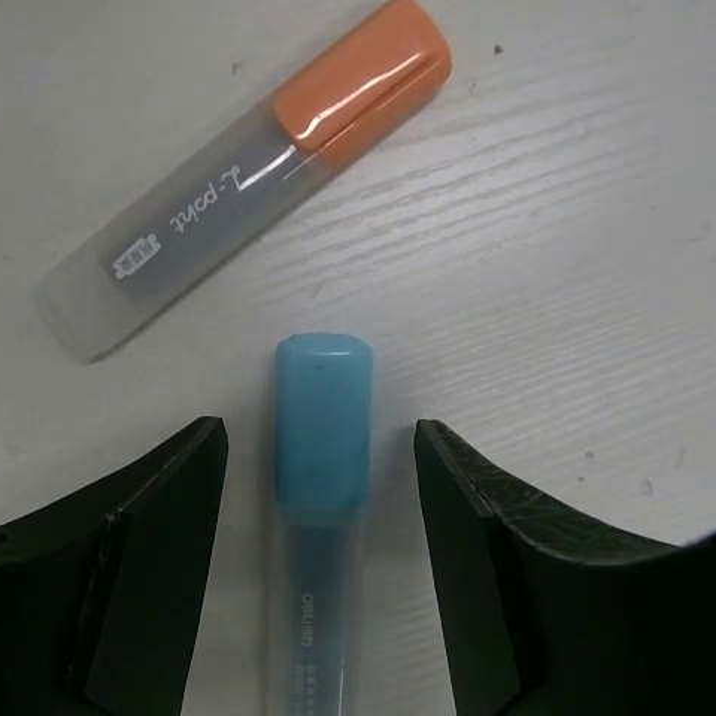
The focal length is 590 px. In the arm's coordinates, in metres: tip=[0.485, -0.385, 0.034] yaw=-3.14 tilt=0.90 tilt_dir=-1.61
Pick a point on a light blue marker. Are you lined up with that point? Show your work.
Light blue marker: at (324, 404)
Going straight down, the gripper lands at: (318, 429)
Error right in the image ≈ 0.001 m
Error up in the image ≈ 0.007 m
Image right, in the arm's axes = (cos(yaw), sin(yaw)) = (cos(-3.14), sin(-3.14)) = (-1.000, -0.002)
Image up, in the arm's axes = (-sin(yaw), cos(yaw)) = (0.002, -1.000)
Move = error right × image right + error up × image up = 0.001 × (-1.000, -0.002) + 0.007 × (0.002, -1.000) = (-0.001, -0.007) m
Target = tip + move = (0.485, -0.385) + (-0.001, -0.007) = (0.484, -0.392) m
Distance to move = √((-0.001)² + (-0.007)²) = 0.007 m
Lined up (within 0.02 m)? 0.007 < 0.02, so yes
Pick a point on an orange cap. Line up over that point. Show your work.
Orange cap: at (363, 82)
Going straight down, the gripper lands at: (318, 429)
Error right in the image ≈ 0.010 m
Error up in the image ≈ 0.082 m
Image right, in the arm's axes = (cos(yaw), sin(yaw)) = (cos(-3.14), sin(-3.14)) = (-1.000, -0.002)
Image up, in the arm's axes = (-sin(yaw), cos(yaw)) = (0.002, -1.000)
Move = error right × image right + error up × image up = 0.010 × (-1.000, -0.002) + 0.082 × (0.002, -1.000) = (-0.010, -0.082) m
Target = tip + move = (0.485, -0.385) + (-0.010, -0.082) = (0.475, -0.467) m
Distance to move = √((-0.010)² + (-0.082)²) = 0.083 m
Lined up before the move (within 0.02 m)? 0.083 ≥ 0.02, so no
